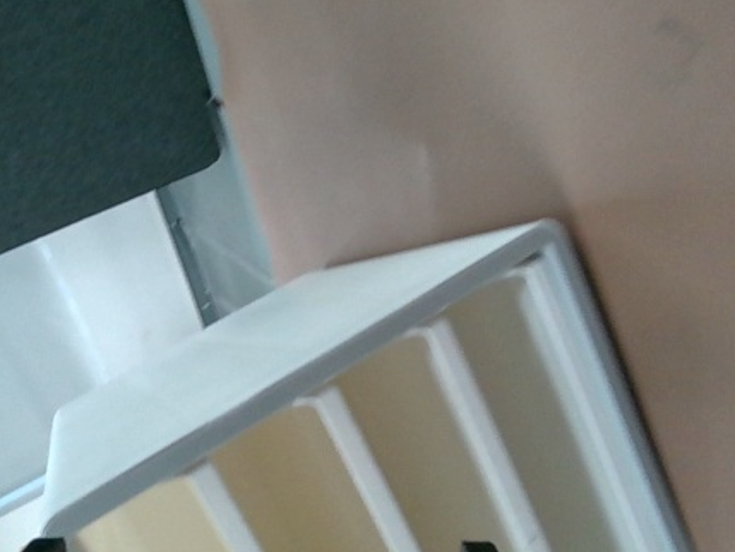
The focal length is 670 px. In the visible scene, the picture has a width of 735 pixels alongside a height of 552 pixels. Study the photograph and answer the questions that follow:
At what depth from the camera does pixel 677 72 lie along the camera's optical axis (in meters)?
0.283

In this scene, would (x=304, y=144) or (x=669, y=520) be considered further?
(x=304, y=144)

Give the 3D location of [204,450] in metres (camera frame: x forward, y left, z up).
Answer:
(0.271, 0.069, -0.073)

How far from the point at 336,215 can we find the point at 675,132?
1.117 feet

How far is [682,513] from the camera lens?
1.260 ft

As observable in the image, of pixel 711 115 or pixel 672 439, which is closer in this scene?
pixel 711 115

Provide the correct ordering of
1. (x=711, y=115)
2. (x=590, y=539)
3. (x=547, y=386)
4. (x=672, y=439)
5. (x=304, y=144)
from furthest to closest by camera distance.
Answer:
(x=304, y=144) > (x=590, y=539) > (x=547, y=386) > (x=672, y=439) > (x=711, y=115)

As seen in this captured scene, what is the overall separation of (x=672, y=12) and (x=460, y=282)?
138mm

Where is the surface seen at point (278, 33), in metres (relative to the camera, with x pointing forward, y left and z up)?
(0.545, 0.073, 0.195)

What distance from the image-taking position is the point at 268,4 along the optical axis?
0.538 m

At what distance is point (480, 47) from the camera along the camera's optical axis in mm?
368

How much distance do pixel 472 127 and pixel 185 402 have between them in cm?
22.5

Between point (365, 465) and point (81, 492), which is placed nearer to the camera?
point (81, 492)

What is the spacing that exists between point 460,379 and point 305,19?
30.5cm

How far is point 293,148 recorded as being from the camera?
24.02 inches

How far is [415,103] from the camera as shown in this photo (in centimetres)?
43.5

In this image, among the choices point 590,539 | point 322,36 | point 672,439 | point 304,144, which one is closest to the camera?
point 672,439

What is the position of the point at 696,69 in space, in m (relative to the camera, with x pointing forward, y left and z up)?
(0.276, -0.127, 0.080)

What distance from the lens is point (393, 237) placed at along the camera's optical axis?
528mm

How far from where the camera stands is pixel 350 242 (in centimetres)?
59.7

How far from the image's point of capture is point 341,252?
0.620 m

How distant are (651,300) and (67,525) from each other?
28.8cm

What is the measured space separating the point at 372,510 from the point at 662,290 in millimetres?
175
